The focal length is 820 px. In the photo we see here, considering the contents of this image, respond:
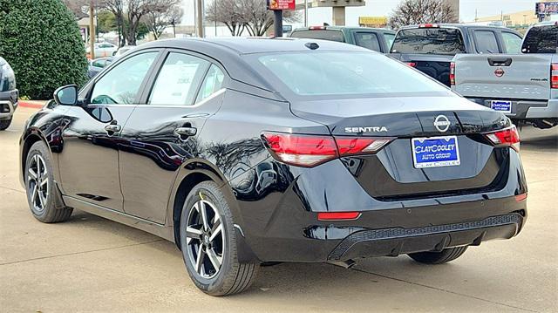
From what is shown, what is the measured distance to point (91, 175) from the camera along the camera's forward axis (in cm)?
613

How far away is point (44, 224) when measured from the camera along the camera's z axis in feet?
22.7

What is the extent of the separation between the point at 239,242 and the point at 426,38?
38.0ft

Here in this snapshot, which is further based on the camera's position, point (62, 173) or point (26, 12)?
point (26, 12)

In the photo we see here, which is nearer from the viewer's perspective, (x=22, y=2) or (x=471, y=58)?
(x=471, y=58)

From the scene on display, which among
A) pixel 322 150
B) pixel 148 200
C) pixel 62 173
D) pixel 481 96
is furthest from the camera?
pixel 481 96

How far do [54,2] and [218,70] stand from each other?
1847 centimetres

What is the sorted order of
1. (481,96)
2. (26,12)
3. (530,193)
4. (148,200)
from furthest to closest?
(26,12)
(481,96)
(530,193)
(148,200)

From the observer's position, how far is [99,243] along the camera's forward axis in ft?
20.7

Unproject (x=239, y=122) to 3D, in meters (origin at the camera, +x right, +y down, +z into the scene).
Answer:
(-0.23, -0.20, 4.77)

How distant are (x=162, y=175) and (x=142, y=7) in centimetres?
5249

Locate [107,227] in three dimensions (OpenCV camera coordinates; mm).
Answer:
(-1429, 596, 6848)

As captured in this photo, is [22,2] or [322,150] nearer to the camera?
[322,150]

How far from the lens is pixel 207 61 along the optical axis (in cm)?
534

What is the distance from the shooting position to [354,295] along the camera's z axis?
502cm

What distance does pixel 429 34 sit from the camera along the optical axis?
1541 cm

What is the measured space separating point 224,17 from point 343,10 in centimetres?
1337

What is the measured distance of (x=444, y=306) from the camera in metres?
4.80

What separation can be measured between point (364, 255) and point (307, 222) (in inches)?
14.4

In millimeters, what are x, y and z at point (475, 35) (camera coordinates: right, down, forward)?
(3629, -2237, 15156)

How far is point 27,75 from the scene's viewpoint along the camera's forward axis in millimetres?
22062

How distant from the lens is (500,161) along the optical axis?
4.84 metres

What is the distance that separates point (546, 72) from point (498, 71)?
0.75m
